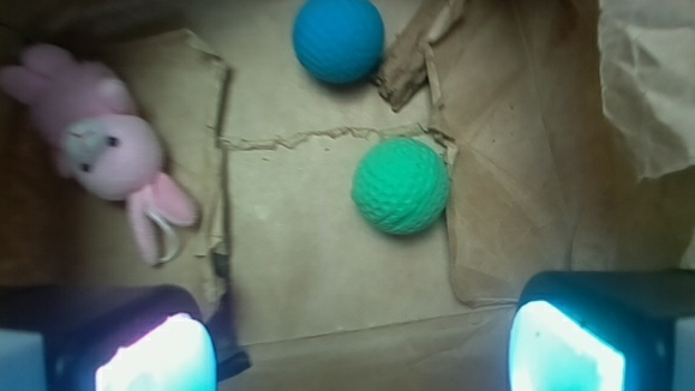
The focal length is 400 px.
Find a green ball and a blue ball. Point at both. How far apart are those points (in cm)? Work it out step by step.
Green ball: pixel (400, 192), depth ~ 15.3 cm
Blue ball: pixel (339, 35), depth ~ 16.1 cm
Gap in the image plane ~ 6.8 cm
Depth gap = 16.1 - 15.3 = 0.8 cm
Total distance = sqrt(gap in the image plane**2 + depth gap**2) = sqrt(6.8**2 + 0.8**2) = 6.8 cm
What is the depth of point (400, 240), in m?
0.185
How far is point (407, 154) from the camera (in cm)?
15.8
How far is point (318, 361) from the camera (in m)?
0.176
